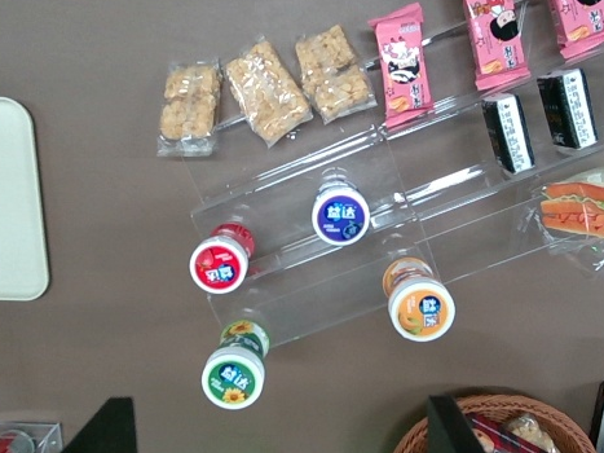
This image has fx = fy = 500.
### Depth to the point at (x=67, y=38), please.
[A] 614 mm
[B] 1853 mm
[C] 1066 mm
[A]

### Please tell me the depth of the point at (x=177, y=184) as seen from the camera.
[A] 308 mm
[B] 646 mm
[B]

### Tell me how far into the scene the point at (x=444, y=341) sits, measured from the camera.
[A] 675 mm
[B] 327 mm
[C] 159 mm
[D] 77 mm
[A]

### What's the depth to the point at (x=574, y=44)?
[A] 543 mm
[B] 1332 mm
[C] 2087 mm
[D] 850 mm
[A]

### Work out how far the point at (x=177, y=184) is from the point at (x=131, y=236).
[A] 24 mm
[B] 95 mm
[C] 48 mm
[B]

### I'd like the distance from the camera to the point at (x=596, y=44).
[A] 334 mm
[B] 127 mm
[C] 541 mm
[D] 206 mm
[C]

